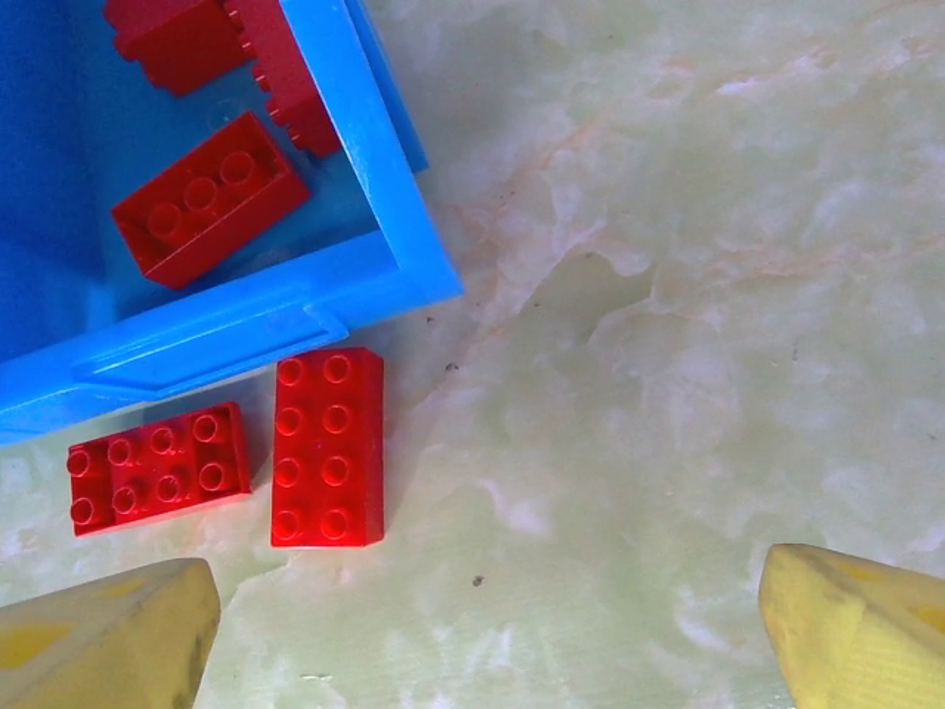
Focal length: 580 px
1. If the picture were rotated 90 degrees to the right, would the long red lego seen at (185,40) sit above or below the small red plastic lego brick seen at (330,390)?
Above
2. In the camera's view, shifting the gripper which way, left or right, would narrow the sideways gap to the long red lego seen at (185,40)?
Left
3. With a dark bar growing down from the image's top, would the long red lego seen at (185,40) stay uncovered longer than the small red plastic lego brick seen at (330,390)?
No
